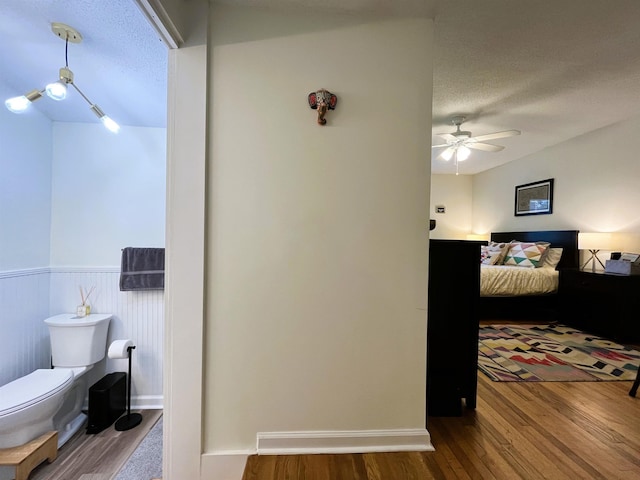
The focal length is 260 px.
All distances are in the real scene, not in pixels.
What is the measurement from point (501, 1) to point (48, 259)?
3546 mm

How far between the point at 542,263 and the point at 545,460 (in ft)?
10.5

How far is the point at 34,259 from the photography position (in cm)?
205

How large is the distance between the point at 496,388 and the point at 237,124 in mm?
2420

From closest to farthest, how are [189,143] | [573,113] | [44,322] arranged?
[189,143] → [44,322] → [573,113]

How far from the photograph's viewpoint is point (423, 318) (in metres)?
1.33

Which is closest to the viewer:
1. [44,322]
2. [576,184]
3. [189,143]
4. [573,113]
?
[189,143]

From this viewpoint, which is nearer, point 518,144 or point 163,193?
point 163,193

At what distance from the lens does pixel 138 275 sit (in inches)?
84.5

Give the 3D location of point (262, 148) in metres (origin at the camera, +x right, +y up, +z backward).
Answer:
(-0.28, 0.45, -1.29)

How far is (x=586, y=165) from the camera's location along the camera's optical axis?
3.45 m

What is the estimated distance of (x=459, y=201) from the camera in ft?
19.1

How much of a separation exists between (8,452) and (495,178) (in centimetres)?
679

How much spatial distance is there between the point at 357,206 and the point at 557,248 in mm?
3949

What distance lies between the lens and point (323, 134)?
4.28ft

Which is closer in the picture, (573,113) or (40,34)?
(40,34)

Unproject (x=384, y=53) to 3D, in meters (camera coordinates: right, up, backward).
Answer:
(0.32, 0.93, -1.31)

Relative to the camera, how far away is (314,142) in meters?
1.30

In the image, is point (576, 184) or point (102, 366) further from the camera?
point (576, 184)

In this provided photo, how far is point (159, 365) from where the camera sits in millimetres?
2221

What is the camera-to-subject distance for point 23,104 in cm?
152

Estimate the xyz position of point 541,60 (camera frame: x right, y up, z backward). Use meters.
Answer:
(1.58, 1.28, -1.87)

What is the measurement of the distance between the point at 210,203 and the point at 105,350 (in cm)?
188
